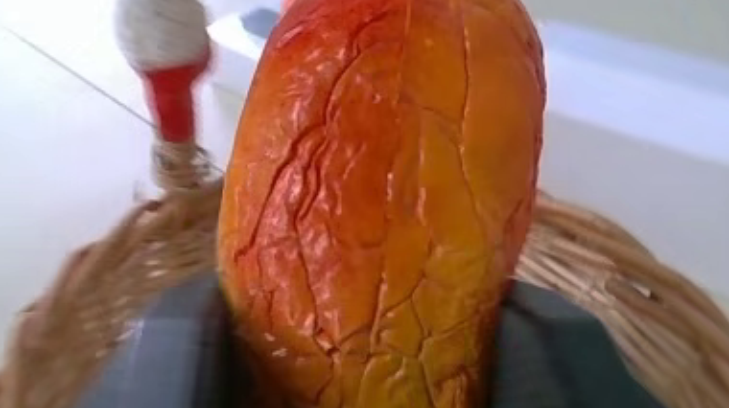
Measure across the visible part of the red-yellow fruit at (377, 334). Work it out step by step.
True size ≈ 2.7 cm
Opposite edges: (236, 322), (490, 344)
Size in the image = √((490 − 236)² + (344 − 322)²) = 255 px
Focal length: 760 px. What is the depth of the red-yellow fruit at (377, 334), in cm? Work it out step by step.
Distance = focal length × true size ÷ size in the image = 760 × 2.7 ÷ 255 = 8.0 cm
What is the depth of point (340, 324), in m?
0.079
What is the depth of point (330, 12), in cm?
8.8
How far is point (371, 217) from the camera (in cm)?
8.0
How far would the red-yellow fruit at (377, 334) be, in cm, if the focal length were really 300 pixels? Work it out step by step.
Distance = focal length × true size ÷ size in the image = 300 × 2.7 ÷ 255 = 3.2 cm
